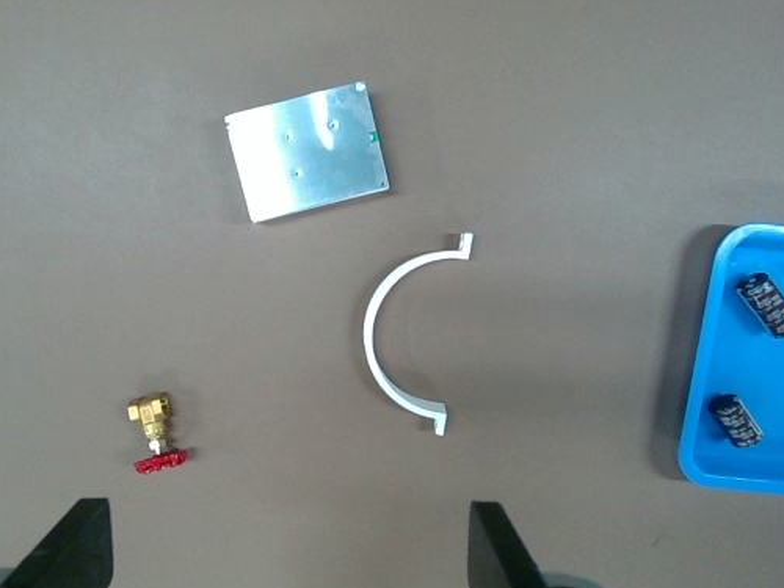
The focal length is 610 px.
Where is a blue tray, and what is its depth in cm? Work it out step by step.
Pixel: (778, 375)
Edges: (751, 225), (751, 490)
Span in pixels = 490 − 225 = 265 px
True span ≈ 26.3 cm
Depth = focal length × true span / span in pixels = 610 × 26.3 / 265 = 60.5 cm
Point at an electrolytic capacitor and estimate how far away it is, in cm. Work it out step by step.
Pixel: (728, 408)
Edges: (719, 395), (752, 444)
Span in pixels = √((752 − 719)² + (444 − 395)²) = 59 px
True span ≈ 5.5 cm
Depth = focal length × true span / span in pixels = 610 × 5.5 / 59 = 56.9 cm
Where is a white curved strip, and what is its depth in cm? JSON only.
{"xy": [428, 408], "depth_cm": 60.1}
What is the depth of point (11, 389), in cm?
62.0
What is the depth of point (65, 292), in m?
0.61
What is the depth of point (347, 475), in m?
0.63
